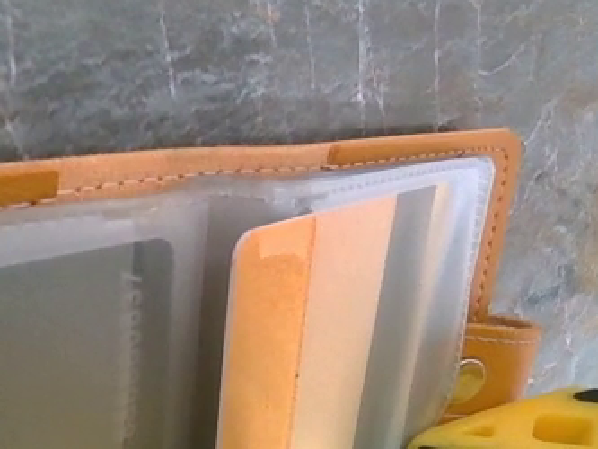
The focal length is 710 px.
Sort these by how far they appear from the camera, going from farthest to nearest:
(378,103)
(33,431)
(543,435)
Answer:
(543,435), (378,103), (33,431)

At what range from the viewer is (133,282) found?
0.225ft

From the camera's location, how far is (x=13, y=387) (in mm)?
60

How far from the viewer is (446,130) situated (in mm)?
134

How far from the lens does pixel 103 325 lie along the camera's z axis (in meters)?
0.067

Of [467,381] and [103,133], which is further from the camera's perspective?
[467,381]

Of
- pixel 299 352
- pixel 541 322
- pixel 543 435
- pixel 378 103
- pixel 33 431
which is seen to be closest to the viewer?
pixel 33 431

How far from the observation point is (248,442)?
8.4 centimetres

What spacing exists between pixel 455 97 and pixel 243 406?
77 mm

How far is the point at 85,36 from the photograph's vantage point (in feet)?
0.236

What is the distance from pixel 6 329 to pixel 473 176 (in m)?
0.085

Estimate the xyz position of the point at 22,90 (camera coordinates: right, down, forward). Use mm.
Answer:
(-27, -13, 68)

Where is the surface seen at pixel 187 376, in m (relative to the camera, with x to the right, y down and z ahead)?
(-0.013, 0.017, 0.078)

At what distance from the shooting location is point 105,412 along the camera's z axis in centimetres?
6.9

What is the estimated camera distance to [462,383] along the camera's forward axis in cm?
13.7

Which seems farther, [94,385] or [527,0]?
[527,0]

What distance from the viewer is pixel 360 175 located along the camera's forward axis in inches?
3.72

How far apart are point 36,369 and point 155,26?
40 mm

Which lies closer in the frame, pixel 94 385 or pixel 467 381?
pixel 94 385

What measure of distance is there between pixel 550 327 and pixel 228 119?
146mm

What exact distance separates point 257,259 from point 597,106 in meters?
0.143

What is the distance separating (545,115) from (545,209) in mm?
25

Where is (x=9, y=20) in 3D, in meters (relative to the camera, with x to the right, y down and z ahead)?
(-0.027, -0.019, 0.065)
